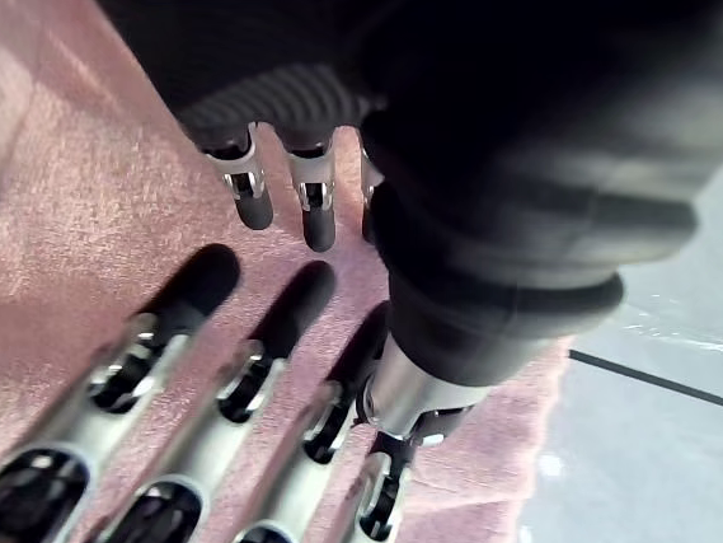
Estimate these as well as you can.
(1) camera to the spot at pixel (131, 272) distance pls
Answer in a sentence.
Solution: The camera is separated from the spot at pixel (131, 272) by 20.3 cm.
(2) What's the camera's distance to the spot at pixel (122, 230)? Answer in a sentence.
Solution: The z-distance from the camera to the spot at pixel (122, 230) is 20.4 cm.
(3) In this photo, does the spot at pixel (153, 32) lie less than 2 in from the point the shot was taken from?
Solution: No.
